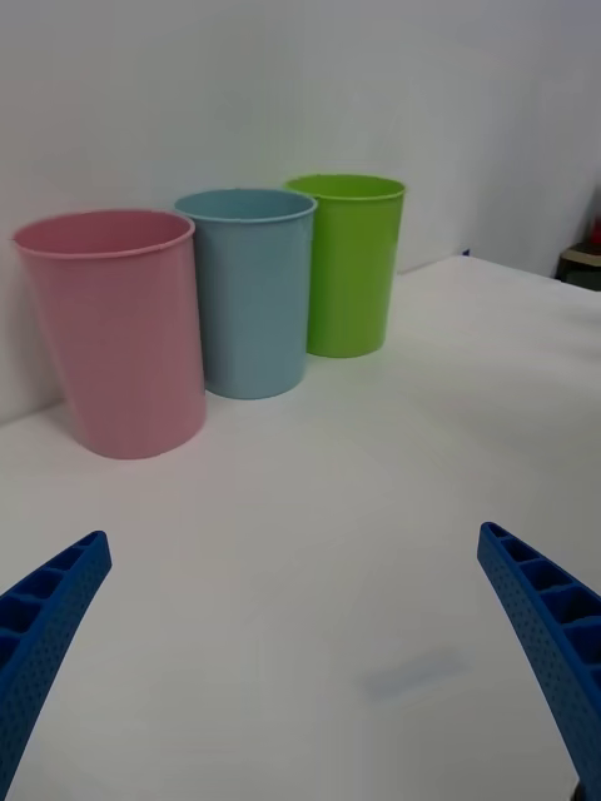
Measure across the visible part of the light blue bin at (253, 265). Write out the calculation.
Real span ≈ 26.8 cm
Edge pixels: (246, 189), (246, 398)
Span in the image = 398 − 189 = 209 px
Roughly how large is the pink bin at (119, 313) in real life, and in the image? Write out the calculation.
Real span ≈ 26.6 cm
Edge pixels: (102, 210), (118, 457)
Span in the image = √((118 − 102)² + (457 − 210)²) = 248 px
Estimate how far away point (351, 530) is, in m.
0.455
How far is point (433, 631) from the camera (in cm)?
36.9
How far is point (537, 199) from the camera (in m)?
1.303
